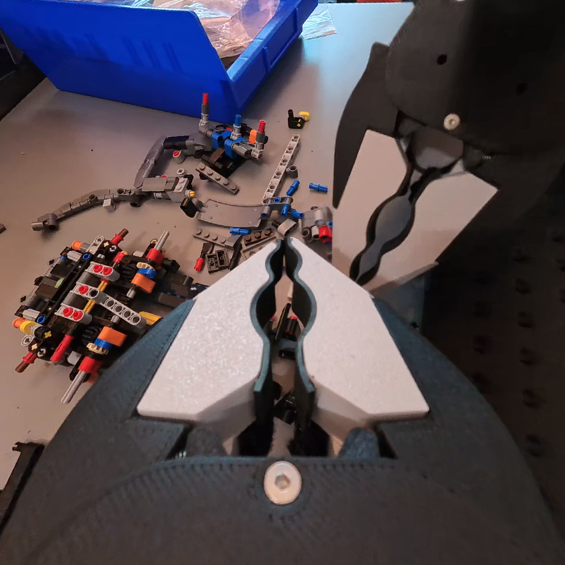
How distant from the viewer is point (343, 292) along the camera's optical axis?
3.85 inches

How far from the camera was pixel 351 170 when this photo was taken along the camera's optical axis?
0.15 metres

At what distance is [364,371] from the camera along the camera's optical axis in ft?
0.24

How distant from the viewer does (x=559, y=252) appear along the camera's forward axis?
0.610ft

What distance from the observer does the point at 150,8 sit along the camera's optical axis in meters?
0.23

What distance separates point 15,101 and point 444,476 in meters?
0.56

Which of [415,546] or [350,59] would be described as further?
[350,59]

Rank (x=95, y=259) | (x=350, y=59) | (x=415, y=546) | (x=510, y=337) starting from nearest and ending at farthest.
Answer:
(x=415, y=546), (x=510, y=337), (x=95, y=259), (x=350, y=59)

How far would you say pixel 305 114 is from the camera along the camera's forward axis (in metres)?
0.29

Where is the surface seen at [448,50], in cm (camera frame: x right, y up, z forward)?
(6.3, 8.8, 11.1)

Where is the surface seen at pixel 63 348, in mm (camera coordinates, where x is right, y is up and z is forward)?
(-132, -39, 185)

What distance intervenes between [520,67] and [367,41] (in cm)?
32.6

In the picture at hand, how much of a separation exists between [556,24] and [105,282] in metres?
0.26

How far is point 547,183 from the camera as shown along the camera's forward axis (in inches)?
4.61

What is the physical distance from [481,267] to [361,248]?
0.09 metres

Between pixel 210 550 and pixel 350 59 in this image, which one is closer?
pixel 210 550

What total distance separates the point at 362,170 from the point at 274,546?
5.56 inches

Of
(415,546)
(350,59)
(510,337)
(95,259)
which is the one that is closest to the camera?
(415,546)

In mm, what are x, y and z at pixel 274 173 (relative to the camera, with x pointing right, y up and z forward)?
(-7, 97, 262)

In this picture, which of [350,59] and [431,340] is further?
[350,59]

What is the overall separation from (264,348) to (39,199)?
1.089 ft

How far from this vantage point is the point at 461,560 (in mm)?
42

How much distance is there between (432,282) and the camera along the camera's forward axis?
193 mm
